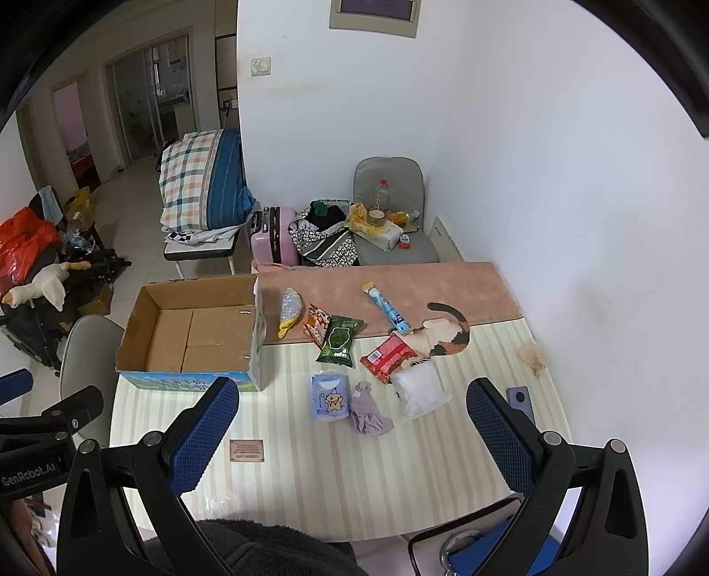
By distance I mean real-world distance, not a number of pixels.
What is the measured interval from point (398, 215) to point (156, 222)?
87.42 inches

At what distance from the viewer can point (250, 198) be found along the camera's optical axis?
128.9 cm

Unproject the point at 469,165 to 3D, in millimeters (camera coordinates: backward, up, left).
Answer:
(-956, 555, -485)

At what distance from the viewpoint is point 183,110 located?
2765 millimetres

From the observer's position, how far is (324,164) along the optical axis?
1.273 m

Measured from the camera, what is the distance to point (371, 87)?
38.35 inches

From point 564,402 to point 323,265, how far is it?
1.146 meters

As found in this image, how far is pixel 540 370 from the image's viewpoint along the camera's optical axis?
602 millimetres

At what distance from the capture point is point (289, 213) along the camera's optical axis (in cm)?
135.4

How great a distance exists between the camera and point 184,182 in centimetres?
111.8

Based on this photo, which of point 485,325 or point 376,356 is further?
point 485,325

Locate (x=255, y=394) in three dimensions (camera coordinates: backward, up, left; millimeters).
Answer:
(-541, -208, 210)

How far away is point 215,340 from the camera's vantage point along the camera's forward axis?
60.7 centimetres

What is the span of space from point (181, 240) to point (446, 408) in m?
1.412

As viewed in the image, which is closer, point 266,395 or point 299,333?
point 266,395

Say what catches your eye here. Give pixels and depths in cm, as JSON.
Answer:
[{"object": "small brown label card", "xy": [247, 451], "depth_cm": 46.0}, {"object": "tissue pack", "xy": [330, 397], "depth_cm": 53.5}, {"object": "box", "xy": [195, 328], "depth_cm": 62.0}]

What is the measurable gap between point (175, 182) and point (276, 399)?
1.262m

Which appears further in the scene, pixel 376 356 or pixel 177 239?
pixel 177 239
